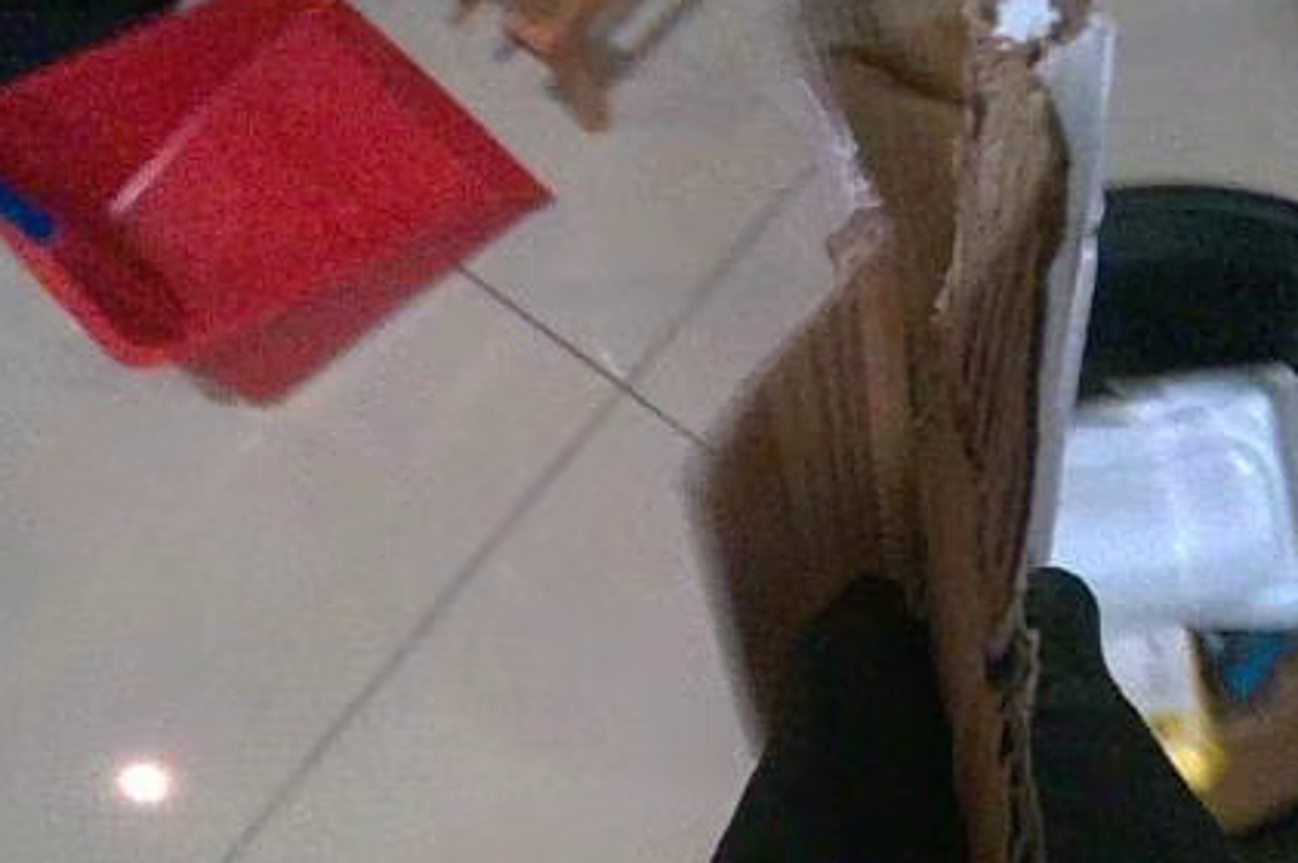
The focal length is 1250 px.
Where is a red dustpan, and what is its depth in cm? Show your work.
Location: (353, 192)
Opposite edges: (58, 298), (393, 50)
Size in the image = sqrt((393 - 58)^2 + (298 - 50)^2) = 417 px
True size: about 26.0 cm
Depth = focal length * true size / size in the image = 1250 * 26.0 / 417 = 77.9 cm
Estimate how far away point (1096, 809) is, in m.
0.066
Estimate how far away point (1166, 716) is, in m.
0.511
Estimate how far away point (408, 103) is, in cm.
79.3
